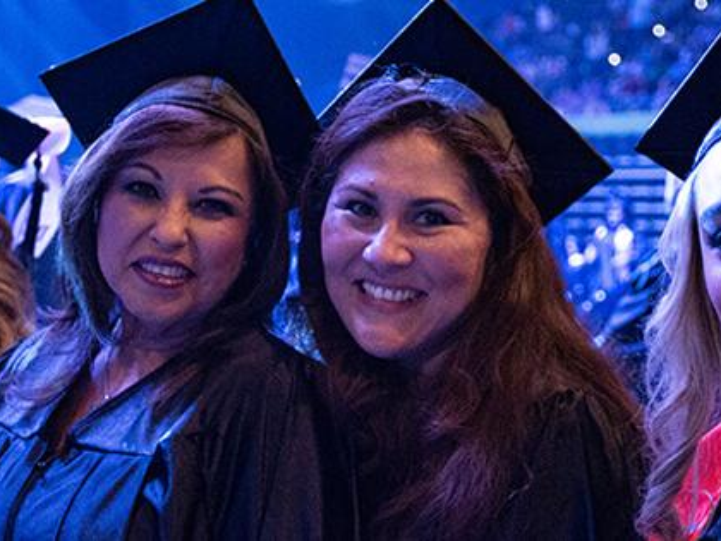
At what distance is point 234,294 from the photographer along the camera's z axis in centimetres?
214

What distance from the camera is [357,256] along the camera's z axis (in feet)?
6.50

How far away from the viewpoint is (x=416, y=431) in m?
2.03

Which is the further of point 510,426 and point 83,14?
point 83,14

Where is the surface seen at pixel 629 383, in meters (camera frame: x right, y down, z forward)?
(0.47, 0.20, 2.32)

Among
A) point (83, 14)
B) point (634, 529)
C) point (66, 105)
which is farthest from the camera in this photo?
point (83, 14)

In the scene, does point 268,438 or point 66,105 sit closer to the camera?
point 268,438

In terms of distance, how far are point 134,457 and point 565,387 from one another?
2.10ft

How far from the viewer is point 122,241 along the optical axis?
6.76ft

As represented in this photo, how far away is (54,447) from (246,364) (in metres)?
0.36

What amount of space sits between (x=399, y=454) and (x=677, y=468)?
45 centimetres

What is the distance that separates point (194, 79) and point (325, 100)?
739 cm

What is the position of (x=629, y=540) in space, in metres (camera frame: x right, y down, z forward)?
(0.37, 0.37, 1.82)

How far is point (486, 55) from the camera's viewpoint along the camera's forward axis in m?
2.10

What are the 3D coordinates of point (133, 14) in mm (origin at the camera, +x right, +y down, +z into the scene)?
(-1568, -1766, 9193)

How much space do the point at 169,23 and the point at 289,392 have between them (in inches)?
25.4

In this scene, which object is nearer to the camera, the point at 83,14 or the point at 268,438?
the point at 268,438

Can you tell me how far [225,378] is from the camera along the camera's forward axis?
199cm

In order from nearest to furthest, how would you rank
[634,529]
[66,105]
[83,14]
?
[634,529]
[66,105]
[83,14]

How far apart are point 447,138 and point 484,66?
0.17 meters

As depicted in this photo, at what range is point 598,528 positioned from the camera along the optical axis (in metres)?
1.81

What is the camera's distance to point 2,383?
2.34m

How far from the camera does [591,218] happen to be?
910cm
